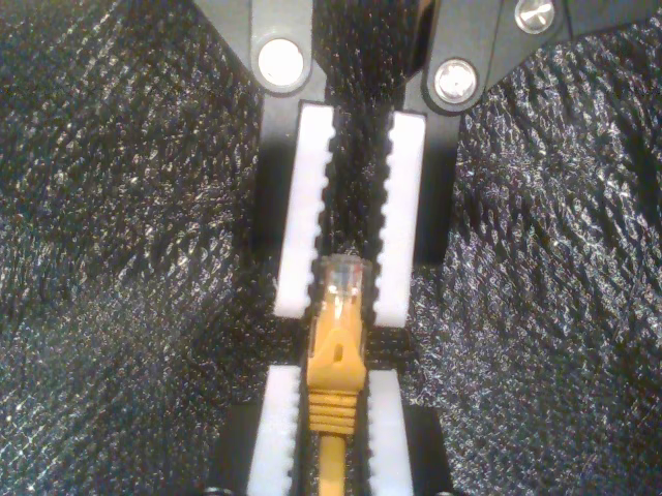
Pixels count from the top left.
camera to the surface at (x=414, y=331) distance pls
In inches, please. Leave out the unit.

14.2

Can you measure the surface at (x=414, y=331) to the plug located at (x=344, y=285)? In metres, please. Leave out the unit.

0.246

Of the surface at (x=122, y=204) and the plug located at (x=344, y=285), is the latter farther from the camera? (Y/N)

N

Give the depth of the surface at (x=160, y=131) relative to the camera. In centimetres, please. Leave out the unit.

37.4

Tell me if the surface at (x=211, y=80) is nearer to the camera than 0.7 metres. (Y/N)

Y

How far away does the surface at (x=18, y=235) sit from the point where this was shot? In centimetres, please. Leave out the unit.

36.8

